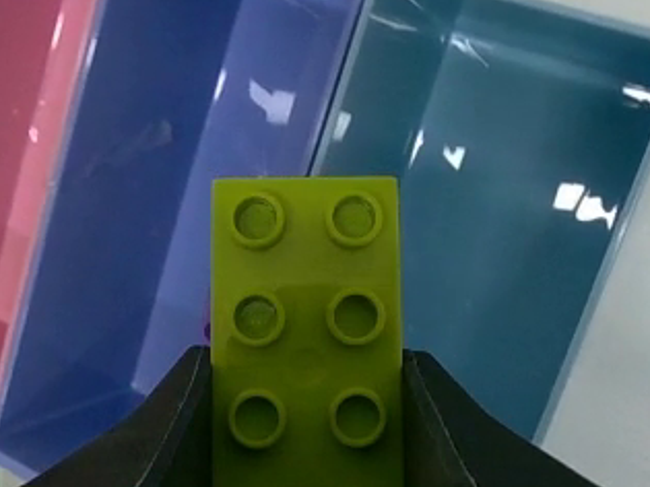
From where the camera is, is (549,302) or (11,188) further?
(11,188)

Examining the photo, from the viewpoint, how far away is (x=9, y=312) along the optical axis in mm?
325

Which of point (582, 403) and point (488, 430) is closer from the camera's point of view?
point (488, 430)

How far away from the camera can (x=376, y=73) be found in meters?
0.21

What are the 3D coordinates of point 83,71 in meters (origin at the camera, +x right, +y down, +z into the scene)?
(-0.067, -0.048, 0.224)

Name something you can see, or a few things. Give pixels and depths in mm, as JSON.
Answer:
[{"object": "yellow-green two-by-four lego", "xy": [310, 364], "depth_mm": 131}, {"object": "blue-violet bin", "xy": [188, 137], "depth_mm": 280}, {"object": "light blue bin", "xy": [516, 199], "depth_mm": 248}]

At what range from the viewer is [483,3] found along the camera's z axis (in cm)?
19.3

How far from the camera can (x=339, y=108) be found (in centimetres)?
19.7

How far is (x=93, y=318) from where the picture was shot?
10.55 inches

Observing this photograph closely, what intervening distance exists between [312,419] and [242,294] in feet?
0.08

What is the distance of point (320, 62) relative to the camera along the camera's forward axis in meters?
0.27

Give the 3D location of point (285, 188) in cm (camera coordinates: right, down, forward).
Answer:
(-0.6, -0.9, 13.3)

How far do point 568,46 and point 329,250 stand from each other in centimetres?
11.5

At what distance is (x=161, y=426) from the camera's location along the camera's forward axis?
0.337ft

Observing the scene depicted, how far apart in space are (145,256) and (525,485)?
0.709 feet

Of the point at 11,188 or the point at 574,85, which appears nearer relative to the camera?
the point at 574,85

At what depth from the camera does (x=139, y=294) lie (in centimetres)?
28.8

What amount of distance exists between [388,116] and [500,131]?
0.132 feet
